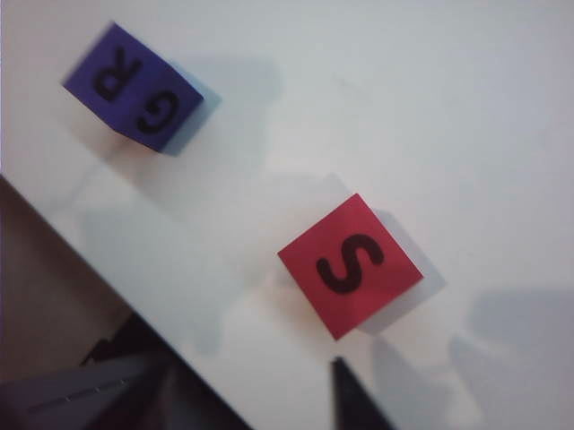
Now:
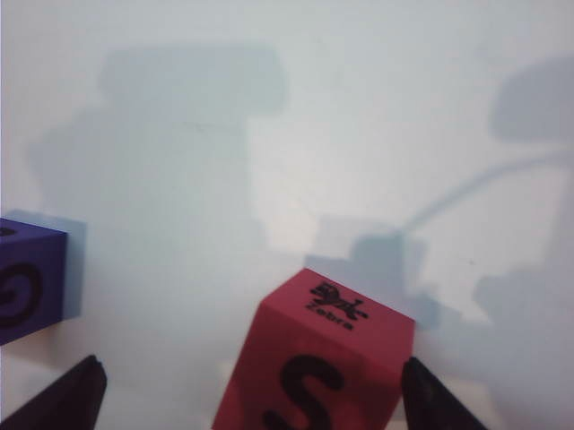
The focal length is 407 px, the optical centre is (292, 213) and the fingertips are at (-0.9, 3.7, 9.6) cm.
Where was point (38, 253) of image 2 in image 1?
[183, 95]
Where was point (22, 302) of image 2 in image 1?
[158, 120]
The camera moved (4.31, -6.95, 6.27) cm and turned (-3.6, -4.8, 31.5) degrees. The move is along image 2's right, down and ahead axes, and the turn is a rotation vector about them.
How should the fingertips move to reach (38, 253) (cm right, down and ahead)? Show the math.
In image 1: (183, 95)
Lens distortion: small
With the camera's turn undone = (183, 95) rotated by (3.6, 4.8, -31.5) degrees = (164, 137)
Shift in x = 164 - 38 = 126 px
Pixels from centre = 164 - 292 = -128 px
Depth = (focal length * move right - pixels from centre * move ahead) / shift = (407 * 4.31 - (-128) * 6.27) / 126 = (1754.17 - (-802.56)) / 126 = 2556.73 / 126 = 20.3 cm
Right of the camera = (x - centre x) * depth / focal length = (38 - 292) * 20.3 / 407 = -12.7 cm
Down from the camera = (y - centre y) * depth / focal length = (253 - 213) * 20.3 / 407 = 2.0 cm
From the fingertips = (right, down, depth) - fingertips = (-12.7, 2.0, 20.3) - (-0.9, 3.7, 9.6) = (-11.8, -1.7, 10.7) cm
If I closed now, would that point be between the fingertips? no
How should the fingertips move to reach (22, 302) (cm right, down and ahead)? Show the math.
In image 1: (158, 120)
Lens distortion: small
With the camera's turn undone = (158, 120) rotated by (3.6, 4.8, -31.5) degrees = (157, 171)
Shift in x = 157 - 22 = 135 px
Pixels from centre = 157 - 292 = -135 px
Depth = (focal length * move right - pixels from centre * move ahead) / shift = (407 * 4.31 - (-135) * 6.27) / 135 = (1754.17 - (-846.45)) / 135 = 2600.62 / 135 = 19.3 cm
Right of the camera = (x - centre x) * depth / focal length = (22 - 292) * 19.3 / 407 = -12.8 cm
Down from the camera = (y - centre y) * depth / focal length = (302 - 213) * 19.3 / 407 = 4.2 cm
From the fingertips = (right, down, depth) - fingertips = (-12.8, 4.2, 19.3) - (-0.9, 3.7, 9.6) = (-11.9, 0.5, 9.7) cm
If I closed now, would that point be between the fingertips? no
